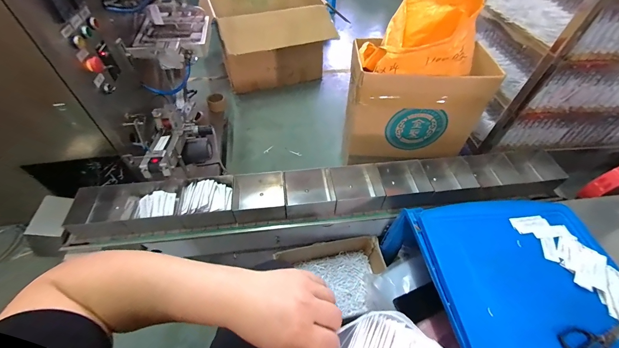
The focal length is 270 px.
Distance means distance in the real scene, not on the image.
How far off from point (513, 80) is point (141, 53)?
54.58 inches

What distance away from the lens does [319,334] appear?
9.59 inches

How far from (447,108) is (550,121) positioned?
0.55 m

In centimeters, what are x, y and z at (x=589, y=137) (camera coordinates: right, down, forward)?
(133.3, -17.5, 128.8)

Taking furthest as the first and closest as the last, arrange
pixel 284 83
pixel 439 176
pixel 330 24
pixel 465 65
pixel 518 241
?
1. pixel 284 83
2. pixel 330 24
3. pixel 439 176
4. pixel 465 65
5. pixel 518 241

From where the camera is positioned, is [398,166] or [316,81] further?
[316,81]

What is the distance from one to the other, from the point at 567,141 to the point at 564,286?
3.288ft

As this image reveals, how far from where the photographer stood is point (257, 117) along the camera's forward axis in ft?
5.25

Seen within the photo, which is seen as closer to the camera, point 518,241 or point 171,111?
point 518,241

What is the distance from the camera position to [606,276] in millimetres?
637

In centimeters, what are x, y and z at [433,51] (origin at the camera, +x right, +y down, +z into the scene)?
(37.7, -37.3, 82.3)

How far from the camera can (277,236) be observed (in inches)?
34.64

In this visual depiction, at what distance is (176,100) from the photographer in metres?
1.12

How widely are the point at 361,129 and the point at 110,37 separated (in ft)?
3.28

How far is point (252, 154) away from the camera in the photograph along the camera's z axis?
1.46m

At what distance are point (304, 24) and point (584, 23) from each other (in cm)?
120.5

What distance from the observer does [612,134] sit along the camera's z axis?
130.6 cm

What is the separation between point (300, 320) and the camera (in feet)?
0.79

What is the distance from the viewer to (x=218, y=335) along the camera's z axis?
591 mm

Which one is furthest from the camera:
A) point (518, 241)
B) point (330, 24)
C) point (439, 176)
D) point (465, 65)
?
point (330, 24)

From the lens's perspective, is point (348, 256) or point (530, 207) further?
point (348, 256)

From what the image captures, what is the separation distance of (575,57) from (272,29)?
1.33 meters

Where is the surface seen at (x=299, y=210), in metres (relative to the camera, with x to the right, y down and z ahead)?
(-0.031, 0.112, 0.839)
